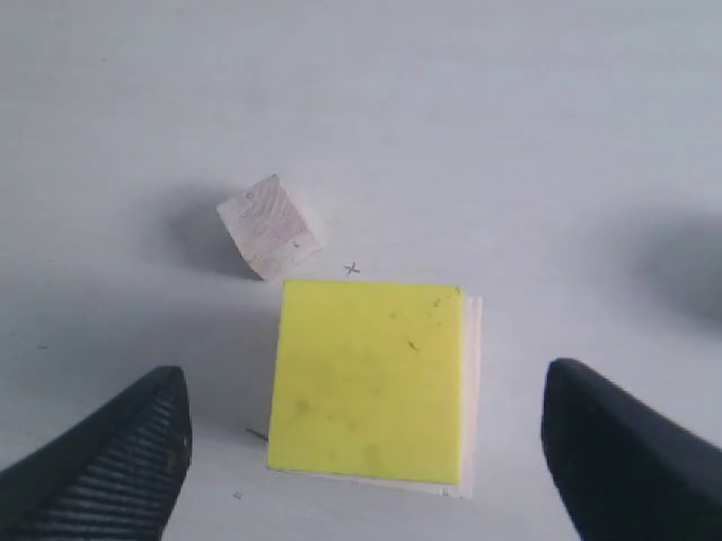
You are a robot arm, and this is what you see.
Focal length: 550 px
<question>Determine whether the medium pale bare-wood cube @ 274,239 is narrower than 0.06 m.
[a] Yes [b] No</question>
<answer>[a]</answer>
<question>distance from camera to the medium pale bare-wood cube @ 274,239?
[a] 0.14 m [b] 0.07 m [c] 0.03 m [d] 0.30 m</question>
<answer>[d]</answer>
